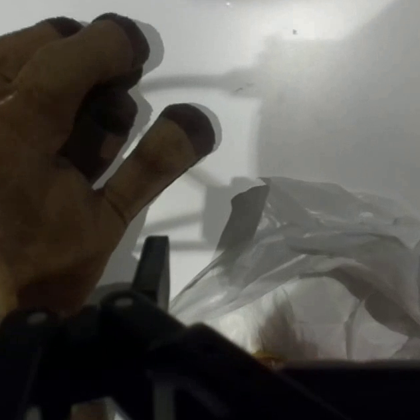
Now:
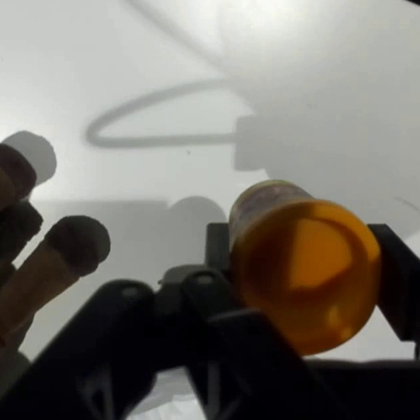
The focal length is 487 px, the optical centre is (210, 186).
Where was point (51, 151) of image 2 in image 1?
[158, 38]
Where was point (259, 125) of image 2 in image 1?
[364, 0]
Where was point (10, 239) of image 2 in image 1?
[124, 122]
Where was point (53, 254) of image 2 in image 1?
[172, 126]
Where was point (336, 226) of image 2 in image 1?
moved
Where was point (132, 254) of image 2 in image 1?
[244, 143]
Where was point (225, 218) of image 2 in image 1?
[338, 100]
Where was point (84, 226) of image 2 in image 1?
[194, 112]
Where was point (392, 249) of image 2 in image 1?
on the gripper
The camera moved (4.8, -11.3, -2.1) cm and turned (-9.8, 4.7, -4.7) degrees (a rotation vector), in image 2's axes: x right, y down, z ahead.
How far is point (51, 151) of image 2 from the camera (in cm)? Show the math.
Same point in image 1: (158, 38)
Lens distortion: small
With the camera's turn undone = (158, 38) rotated by (9.8, -4.7, 4.7) degrees = (129, -67)
Shift in y = -67 − 151 = -218 px
Pixels from centre = -67 − 186 = -253 px
Depth = (focal length × move down − pixels from centre × move ahead) / shift = (487 × (-11.3) − (-253) × (-2.1)) / (-218) = (-5503.1 − 531.3) / (-218) = -6034.4 / (-218) = 27.7 cm
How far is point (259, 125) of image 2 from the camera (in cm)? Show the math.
Same point in image 1: (364, 0)
Lens distortion: small
With the camera's turn undone = (364, 0) rotated by (9.8, -4.7, 4.7) degrees = (351, -84)
Shift in y = -84 − 125 = -209 px
Pixels from centre = -84 − 186 = -270 px
Depth = (focal length × move down − pixels from centre × move ahead) / shift = (487 × (-11.3) − (-270) × (-2.1)) / (-209) = (-5503.1 − 567) / (-209) = -6070.1 / (-209) = 29.0 cm
